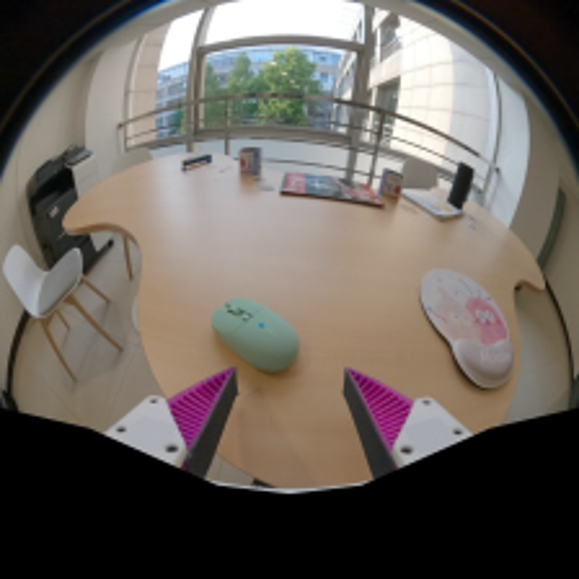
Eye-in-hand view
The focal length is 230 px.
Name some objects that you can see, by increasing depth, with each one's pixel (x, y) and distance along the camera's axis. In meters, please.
green computer mouse: [262, 337]; 0.207 m
magazine: [303, 184]; 0.585 m
white chair: [138, 156]; 1.180 m
white chair: [417, 174]; 1.264 m

